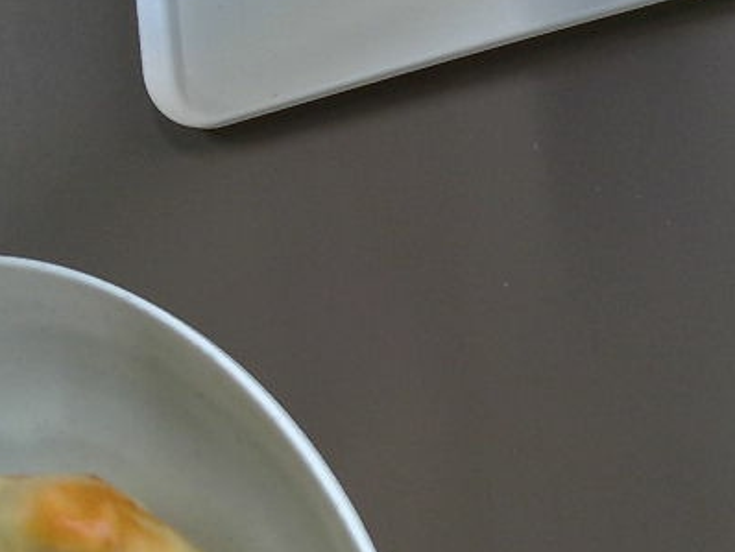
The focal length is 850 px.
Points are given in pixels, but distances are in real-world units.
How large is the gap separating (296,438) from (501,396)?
194 mm

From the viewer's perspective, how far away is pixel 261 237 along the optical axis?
383 mm

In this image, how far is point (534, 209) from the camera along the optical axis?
34.1 cm

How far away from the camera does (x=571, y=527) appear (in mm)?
319

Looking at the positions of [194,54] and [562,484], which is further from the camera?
[194,54]

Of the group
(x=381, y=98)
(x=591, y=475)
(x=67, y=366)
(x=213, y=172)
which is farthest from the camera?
(x=213, y=172)

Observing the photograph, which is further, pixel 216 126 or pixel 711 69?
pixel 216 126

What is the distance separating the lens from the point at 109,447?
179 mm

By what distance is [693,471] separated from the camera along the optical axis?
12.09 inches

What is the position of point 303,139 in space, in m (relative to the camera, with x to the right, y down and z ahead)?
(-0.028, -0.060, 0.382)

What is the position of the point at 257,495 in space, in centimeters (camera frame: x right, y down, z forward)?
(-2.1, 4.2, 16.2)

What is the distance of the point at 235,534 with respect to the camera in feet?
0.539

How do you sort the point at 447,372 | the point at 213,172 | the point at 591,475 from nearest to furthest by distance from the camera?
1. the point at 591,475
2. the point at 447,372
3. the point at 213,172

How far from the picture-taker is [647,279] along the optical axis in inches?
12.67

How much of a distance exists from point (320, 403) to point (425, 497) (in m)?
0.060

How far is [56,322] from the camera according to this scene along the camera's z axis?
17.6cm

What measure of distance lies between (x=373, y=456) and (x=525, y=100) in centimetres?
15.7

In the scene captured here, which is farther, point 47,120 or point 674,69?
point 47,120

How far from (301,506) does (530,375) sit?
0.192 m

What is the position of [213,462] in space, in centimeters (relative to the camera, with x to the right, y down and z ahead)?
(-3.1, 3.7, 16.7)

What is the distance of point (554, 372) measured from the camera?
0.329 metres

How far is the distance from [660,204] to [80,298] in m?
0.229
